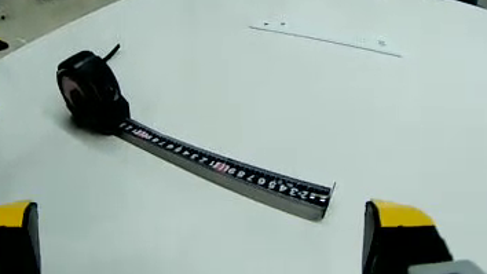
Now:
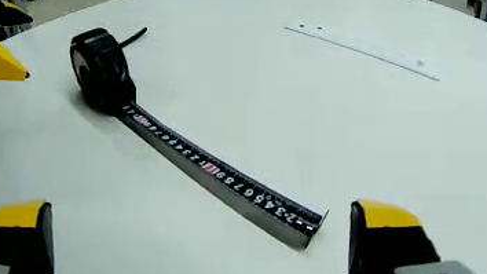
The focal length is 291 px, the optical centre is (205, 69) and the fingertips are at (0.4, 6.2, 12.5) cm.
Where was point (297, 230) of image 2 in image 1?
[312, 204]
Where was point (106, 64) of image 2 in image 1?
[100, 85]
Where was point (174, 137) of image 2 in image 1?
[178, 144]
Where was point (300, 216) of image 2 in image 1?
[312, 192]
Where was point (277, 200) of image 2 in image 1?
[288, 182]
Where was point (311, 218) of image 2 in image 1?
[322, 191]
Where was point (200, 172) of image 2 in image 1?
[211, 172]
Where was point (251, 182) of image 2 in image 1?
[261, 172]
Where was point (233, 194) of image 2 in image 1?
[246, 185]
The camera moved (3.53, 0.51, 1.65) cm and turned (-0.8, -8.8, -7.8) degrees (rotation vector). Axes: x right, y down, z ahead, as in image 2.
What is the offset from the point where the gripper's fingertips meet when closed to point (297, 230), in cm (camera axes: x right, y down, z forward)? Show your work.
Match in image 1: (312, 204)
Lens distortion: large, but it mostly cancels out here
With the camera's turn undone = (312, 204) rotated by (0.8, 8.8, 7.8) degrees = (344, 225)
Disparity in x = 344 - 297 = 47 px
Pixels from centre = 344 - 205 = 139 px
Depth = (focal length * move right - pixels from centre * move ahead) / disparity = (291 * 3.53 - 139 * 1.65) / 47 = (1027.23 - 229.35) / 47 = 797.88 / 47 = 17.0 cm
Right of the camera: about 6.3 cm
Down from the camera: about 11.0 cm
From the fingertips = (right, down, depth) - fingertips = (6.3, 11.0, 17.0) - (0.4, 6.2, 12.5) = (5.9, 4.8, 4.5) cm
If I closed now, would that point be between the fingertips? no
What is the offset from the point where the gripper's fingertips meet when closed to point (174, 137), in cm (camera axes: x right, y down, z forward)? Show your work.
Match in image 1: (178, 144)
Lens distortion: small
With the camera's turn undone = (178, 144) rotated by (0.8, 8.8, 7.8) degrees = (213, 138)
Disparity in x = 213 - 174 = 39 px
Pixels from centre = 213 - 205 = 8 px
Depth = (focal length * move right - pixels from centre * move ahead) / disparity = (291 * 3.53 - 8 * 1.65) / 39 = (1027.23 - 13.2) / 39 = 1014.03 / 39 = 26.0 cm
Right of the camera = (x - centre x) * depth / focal length = (174 - 205) * 26.0 / 291 = -2.8 cm
Down from the camera = (y - centre y) * depth / focal length = (137 - 69) * 26.0 / 291 = 6.1 cm
From the fingertips = (right, down, depth) - fingertips = (-2.8, 6.1, 26.0) - (0.4, 6.2, 12.5) = (-3.2, -0.1, 13.5) cm
If I closed now, would that point be between the fingertips? no
